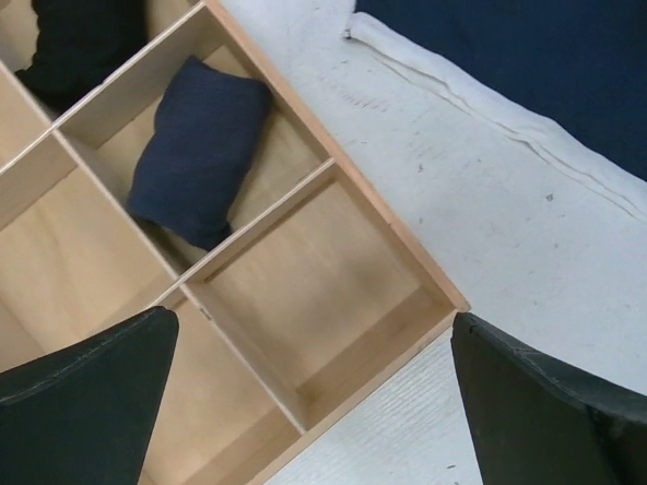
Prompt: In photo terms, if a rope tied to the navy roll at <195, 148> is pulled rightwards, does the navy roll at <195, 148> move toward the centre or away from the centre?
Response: toward the centre

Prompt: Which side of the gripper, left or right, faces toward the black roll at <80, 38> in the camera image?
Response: left

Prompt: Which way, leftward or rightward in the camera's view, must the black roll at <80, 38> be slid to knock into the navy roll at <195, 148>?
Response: rightward

